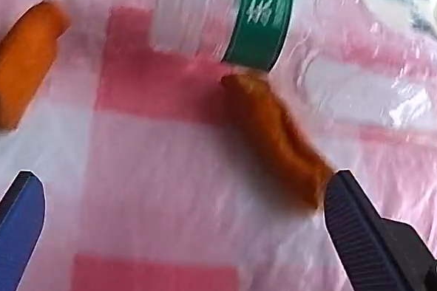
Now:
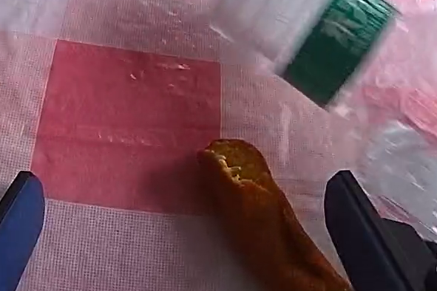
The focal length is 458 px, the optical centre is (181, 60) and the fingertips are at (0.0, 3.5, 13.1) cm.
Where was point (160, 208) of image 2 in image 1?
[194, 119]
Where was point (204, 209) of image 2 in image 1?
[226, 121]
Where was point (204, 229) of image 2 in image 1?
[227, 135]
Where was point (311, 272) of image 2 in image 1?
[309, 162]
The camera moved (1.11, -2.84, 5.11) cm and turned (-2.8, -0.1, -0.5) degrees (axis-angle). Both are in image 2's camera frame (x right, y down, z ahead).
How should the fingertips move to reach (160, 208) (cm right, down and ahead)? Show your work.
Match in image 1: (194, 119)
Lens distortion: small
Corrected for the turn = (194, 119) rotated by (2.8, 0.1, 0.5) degrees = (194, 96)
Disparity in y = 96 - 208 = -112 px
Pixels from centre = 96 - 60 = 36 px
Depth = (focal length × move down - pixels from centre × move ahead) / disparity = (458 × (-2.84) - 36 × 5.11) / (-112) = (-1300.72 - 183.96) / (-112) = -1484.68 / (-112) = 13.3 cm
Right of the camera ≈ -0.6 cm
Down from the camera ≈ 4.5 cm
From the fingertips = (right, down, depth) - fingertips = (-0.6, 4.5, 13.3) - (0.0, 3.5, 13.1) = (-0.6, 1.0, 0.2) cm
Would the fingertips close on that exact spot? yes
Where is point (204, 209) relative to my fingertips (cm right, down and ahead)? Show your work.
Match in image 1: (226, 121)
Lens distortion: small
Corrected for the turn = (226, 121) rotated by (2.8, 0.1, 0.5) degrees = (226, 99)
Disparity in y = 99 - 209 = -110 px
Pixels from centre = 99 - 60 = 39 px
Depth = (focal length × move down - pixels from centre × move ahead) / disparity = (458 × (-2.84) - 39 × 5.11) / (-110) = (-1300.72 - 199.29) / (-110) = -1500.01 / (-110) = 13.6 cm
Right of the camera ≈ 0.7 cm
Down from the camera ≈ 4.6 cm
From the fingertips = (right, down, depth) - fingertips = (0.7, 4.6, 13.6) - (0.0, 3.5, 13.1) = (0.7, 1.1, 0.5) cm
Would the fingertips close on that exact spot? maybe
